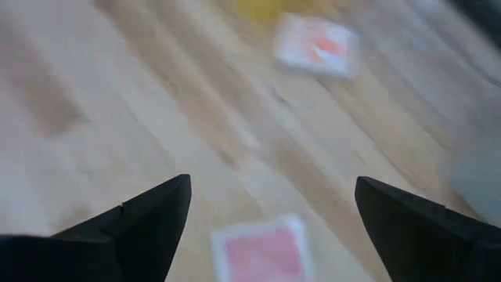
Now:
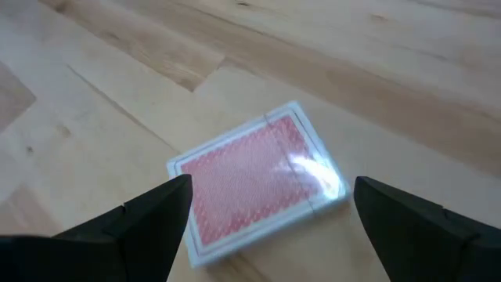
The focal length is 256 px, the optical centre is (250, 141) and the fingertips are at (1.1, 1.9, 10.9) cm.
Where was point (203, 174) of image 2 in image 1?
[240, 250]
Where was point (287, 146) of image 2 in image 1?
[289, 248]
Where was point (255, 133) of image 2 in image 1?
[274, 232]
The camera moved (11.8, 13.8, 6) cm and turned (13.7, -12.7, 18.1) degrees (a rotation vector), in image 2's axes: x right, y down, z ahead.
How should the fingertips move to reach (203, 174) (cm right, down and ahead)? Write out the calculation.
In image 1: (240, 250)
Lens distortion: small
Without the rotation = (240, 250) rotated by (-13.7, 12.7, -18.1) degrees = (352, 324)
Parallax in y = 324 - 174 = 150 px
Pixels from centre = 324 - 141 = 183 px
Depth = (focal length · move down - pixels from centre · move ahead) / parallax = (256 · 13.8 - 183 · 6) / 150 = (3532.8 - 1098) / 150 = 2434.8 / 150 = 16.2 cm
Right of the camera = (x - centre x) · depth / focal length = (203 - 250) · 16.2 / 256 = -3.0 cm
Down from the camera = (y - centre y) · depth / focal length = (174 - 141) · 16.2 / 256 = 2.1 cm
From the fingertips = (right, down, depth) - fingertips = (-3.0, 2.1, 16.2) - (1.1, 1.9, 10.9) = (-4.1, 0.2, 5.3) cm
Between the fingers? no
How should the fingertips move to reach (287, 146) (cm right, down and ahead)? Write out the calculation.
In image 1: (289, 248)
Lens distortion: small
Without the rotation = (289, 248) rotated by (-13.7, 12.7, -18.1) degrees = (411, 309)
Parallax in y = 309 - 146 = 163 px
Pixels from centre = 309 - 141 = 168 px
Depth = (focal length · move down - pixels from centre · move ahead) / parallax = (256 · 13.8 - 168 · 6) / 163 = (3532.8 - 1008) / 163 = 2524.8 / 163 = 15.5 cm
Right of the camera = (x - centre x) · depth / focal length = (287 - 250) · 15.5 / 256 = 2.2 cm
Down from the camera = (y - centre y) · depth / focal length = (146 - 141) · 15.5 / 256 = 0.3 cm
From the fingertips = (right, down, depth) - fingertips = (2.2, 0.3, 15.5) - (1.1, 1.9, 10.9) = (1.1, -1.6, 4.6) cm
Between the fingers? no
